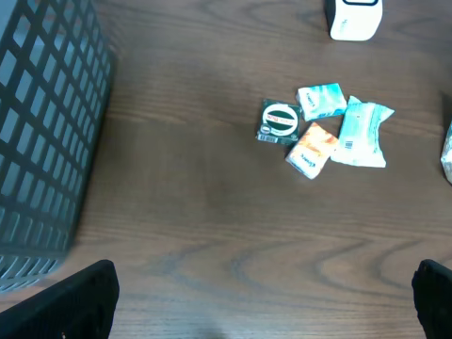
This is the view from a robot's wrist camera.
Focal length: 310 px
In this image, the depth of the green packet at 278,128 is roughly 47.5 cm.
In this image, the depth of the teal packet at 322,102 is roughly 49.5 cm.
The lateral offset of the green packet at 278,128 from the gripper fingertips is 2.3 cm right.
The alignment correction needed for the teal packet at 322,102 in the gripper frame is 9.5 cm right and 4.7 cm down.
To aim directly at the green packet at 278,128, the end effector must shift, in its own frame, down.
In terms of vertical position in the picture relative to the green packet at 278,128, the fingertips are further down.
